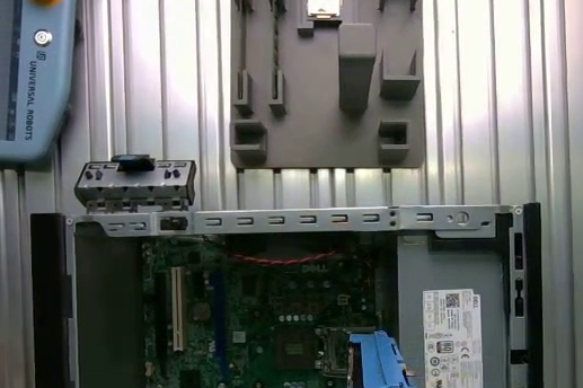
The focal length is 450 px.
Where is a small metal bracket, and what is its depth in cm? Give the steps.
Position in the image: (126, 182)
Opposite edges: (77, 184), (193, 184)
Size in the image = 193 - 77 = 116 px
True size ~ 9.1 cm
Depth = focal length * true size / size in the image = 450 * 9.1 / 116 = 35.3 cm
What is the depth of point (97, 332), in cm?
35.1
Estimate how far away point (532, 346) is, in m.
0.319
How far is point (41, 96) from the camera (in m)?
0.444
